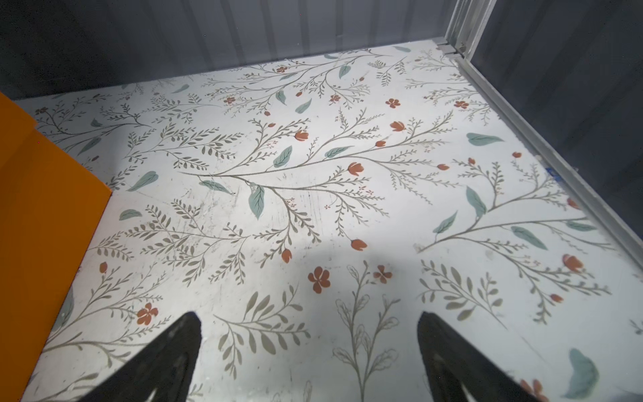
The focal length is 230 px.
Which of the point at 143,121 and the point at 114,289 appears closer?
the point at 114,289

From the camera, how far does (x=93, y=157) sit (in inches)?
10.50

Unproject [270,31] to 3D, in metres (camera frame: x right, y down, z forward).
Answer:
(-0.070, -0.260, 0.378)

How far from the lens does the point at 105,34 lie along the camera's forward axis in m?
0.36

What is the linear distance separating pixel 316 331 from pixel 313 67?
1.094 ft

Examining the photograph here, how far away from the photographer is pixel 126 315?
0.542 feet

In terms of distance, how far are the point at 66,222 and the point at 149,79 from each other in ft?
0.93

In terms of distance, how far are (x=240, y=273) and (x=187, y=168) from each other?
0.14 m

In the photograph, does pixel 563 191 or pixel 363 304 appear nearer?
pixel 363 304

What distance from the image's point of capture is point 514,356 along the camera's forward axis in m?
0.13

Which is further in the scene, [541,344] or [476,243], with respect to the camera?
[476,243]

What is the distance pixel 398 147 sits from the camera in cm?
23.8

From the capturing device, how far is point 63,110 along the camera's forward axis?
332mm

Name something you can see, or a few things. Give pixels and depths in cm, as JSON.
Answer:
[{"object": "orange box", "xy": [45, 215], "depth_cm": 16.8}]

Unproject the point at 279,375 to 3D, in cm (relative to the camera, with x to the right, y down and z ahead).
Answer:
(-2.0, 10.2, 13.8)

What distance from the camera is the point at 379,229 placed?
7.35 inches

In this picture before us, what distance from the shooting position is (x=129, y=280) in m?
0.18

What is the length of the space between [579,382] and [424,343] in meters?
0.10
